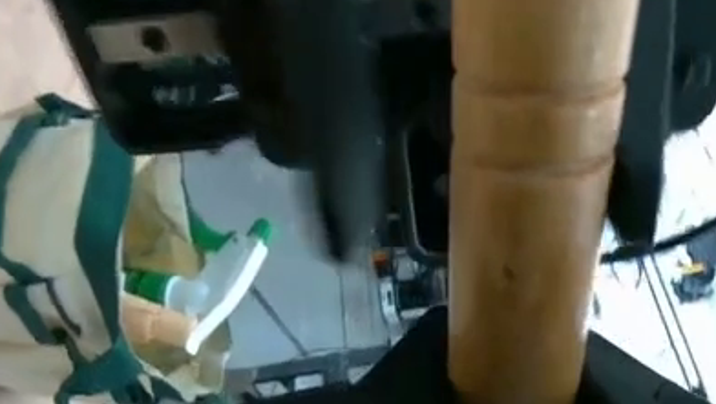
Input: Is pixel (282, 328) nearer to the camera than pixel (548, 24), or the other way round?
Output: pixel (548, 24)
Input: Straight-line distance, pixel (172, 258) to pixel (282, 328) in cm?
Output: 340.2
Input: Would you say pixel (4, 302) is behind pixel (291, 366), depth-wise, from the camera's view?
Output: No.
